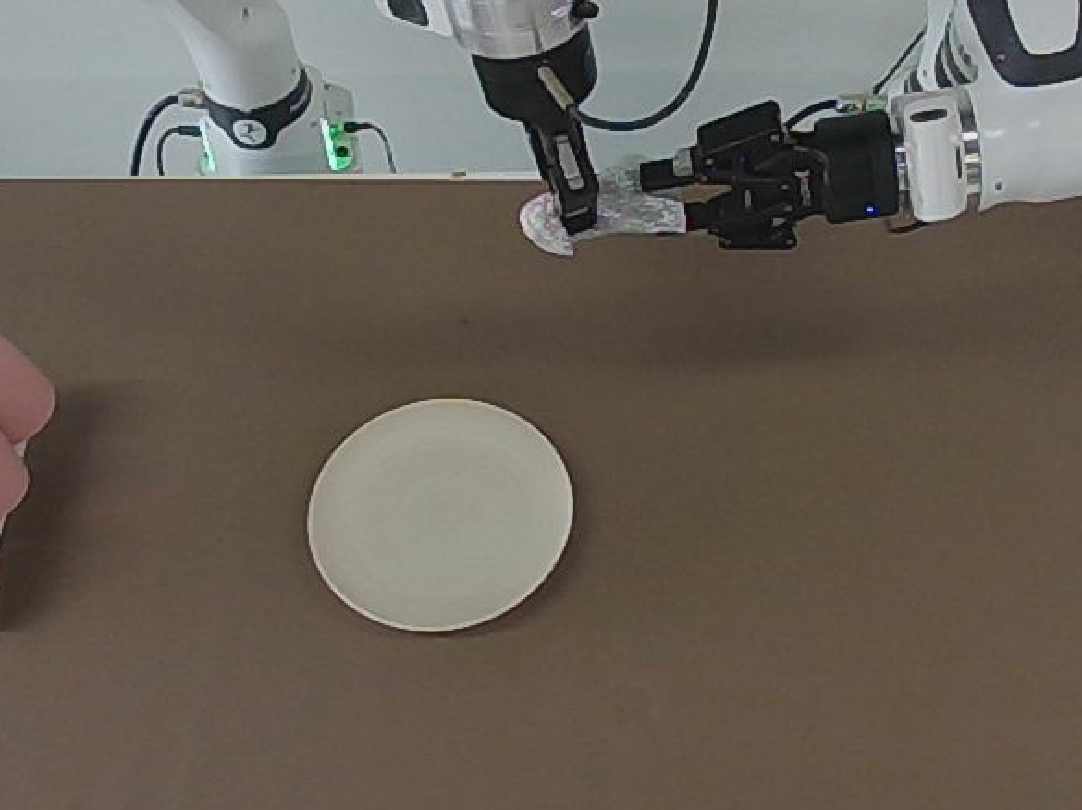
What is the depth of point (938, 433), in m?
1.06
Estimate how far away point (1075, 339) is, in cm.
112.0
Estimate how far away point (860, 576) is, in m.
0.97
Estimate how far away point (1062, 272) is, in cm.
116.9
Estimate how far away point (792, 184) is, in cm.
79.2
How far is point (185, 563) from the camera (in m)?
0.97
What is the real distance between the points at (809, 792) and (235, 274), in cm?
74.4
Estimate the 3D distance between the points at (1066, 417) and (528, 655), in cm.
55.1
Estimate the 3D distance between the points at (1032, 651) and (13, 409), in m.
0.87
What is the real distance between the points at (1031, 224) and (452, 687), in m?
0.77
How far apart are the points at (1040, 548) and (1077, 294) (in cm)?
30.6
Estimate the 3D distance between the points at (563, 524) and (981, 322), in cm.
47.7
